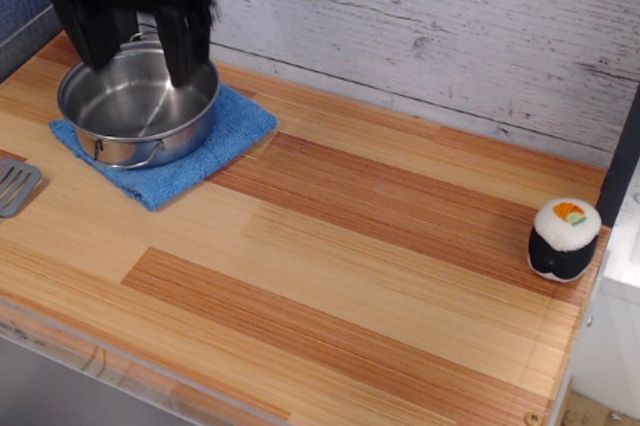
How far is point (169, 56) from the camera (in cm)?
42.0
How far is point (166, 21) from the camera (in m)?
0.402
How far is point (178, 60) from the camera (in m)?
0.419
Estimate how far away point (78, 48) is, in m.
0.452
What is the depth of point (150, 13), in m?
0.418
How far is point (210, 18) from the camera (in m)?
0.405
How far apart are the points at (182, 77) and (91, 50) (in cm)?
6.0
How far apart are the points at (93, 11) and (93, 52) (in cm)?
2.1
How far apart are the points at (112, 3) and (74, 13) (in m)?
0.022
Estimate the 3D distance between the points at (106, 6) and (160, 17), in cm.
4.4
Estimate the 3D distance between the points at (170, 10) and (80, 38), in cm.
7.0
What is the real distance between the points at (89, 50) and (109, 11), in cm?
2.5
